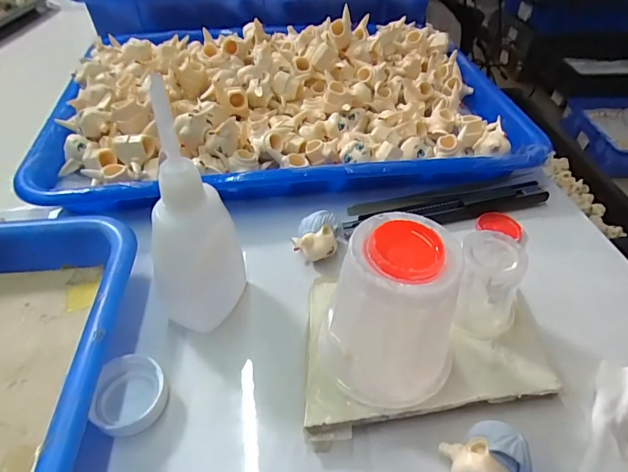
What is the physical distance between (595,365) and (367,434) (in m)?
0.11

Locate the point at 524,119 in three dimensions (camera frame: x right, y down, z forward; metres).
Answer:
(0.150, -0.083, 0.305)

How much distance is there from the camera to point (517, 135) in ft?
0.98

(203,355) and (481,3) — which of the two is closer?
(203,355)

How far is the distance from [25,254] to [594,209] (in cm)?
71.0

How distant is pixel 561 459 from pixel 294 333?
0.12 m

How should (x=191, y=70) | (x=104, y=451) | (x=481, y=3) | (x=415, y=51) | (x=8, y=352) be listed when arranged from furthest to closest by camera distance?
(x=481, y=3) > (x=415, y=51) > (x=191, y=70) > (x=8, y=352) > (x=104, y=451)

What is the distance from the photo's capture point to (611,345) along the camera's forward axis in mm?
201

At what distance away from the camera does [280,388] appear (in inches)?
7.29

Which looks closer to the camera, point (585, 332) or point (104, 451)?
point (104, 451)

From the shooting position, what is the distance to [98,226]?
218 millimetres

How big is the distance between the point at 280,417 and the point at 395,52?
12.80 inches

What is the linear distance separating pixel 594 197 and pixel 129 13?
0.67 metres

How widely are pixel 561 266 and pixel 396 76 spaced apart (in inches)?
7.49

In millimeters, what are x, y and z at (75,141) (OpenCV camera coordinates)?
(-152, -60, 270)

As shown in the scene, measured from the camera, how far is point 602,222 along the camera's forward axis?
626 mm

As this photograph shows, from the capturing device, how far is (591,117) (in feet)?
5.71

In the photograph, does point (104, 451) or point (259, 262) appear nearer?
point (104, 451)

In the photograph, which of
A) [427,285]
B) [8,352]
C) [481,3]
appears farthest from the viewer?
[481,3]

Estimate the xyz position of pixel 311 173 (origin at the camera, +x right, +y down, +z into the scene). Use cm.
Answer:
(-0.2, -3.6, 24.9)

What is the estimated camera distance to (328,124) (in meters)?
0.30

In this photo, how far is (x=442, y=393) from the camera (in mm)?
174

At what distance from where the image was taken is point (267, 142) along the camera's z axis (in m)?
0.27
